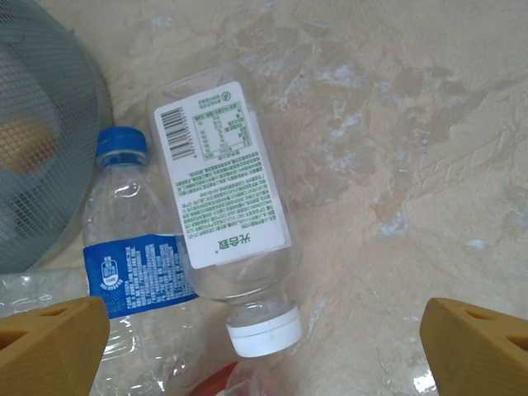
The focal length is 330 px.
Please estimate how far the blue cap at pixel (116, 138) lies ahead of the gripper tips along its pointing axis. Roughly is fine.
around 13 cm
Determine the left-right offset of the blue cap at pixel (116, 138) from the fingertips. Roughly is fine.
left by 9 cm
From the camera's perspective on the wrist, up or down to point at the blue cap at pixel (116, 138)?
up
